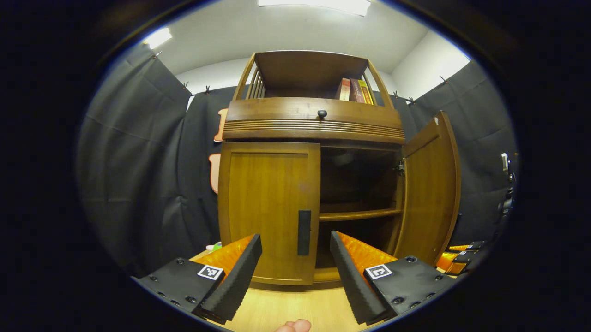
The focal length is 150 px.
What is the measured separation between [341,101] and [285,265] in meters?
0.580

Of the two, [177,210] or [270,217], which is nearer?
[270,217]

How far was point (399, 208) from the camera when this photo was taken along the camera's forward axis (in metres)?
0.362

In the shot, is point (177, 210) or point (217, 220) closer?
point (177, 210)

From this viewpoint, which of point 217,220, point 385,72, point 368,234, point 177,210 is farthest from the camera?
point 385,72

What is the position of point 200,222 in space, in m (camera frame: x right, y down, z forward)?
(-0.693, 0.455, 0.852)

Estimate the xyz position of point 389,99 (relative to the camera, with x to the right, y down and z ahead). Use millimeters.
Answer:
(348, -288, 403)

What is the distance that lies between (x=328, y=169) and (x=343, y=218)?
0.388m

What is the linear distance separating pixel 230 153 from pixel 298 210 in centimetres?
24.9

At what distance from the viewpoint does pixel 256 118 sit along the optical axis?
1.271ft

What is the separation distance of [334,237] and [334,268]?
474 mm

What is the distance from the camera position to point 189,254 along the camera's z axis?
66.0 cm

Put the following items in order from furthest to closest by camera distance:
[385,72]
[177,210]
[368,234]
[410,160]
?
[385,72], [177,210], [368,234], [410,160]

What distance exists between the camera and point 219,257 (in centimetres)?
8.4

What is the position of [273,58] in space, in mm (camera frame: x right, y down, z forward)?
(-108, -628, 538)

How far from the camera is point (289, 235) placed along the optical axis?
353 mm

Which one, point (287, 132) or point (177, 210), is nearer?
point (287, 132)

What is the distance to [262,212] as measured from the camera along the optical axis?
36.0cm

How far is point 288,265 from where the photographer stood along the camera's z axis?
0.340 m

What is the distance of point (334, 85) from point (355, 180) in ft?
2.111

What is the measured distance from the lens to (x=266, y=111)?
1.285 feet

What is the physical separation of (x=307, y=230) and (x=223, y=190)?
24.7 centimetres
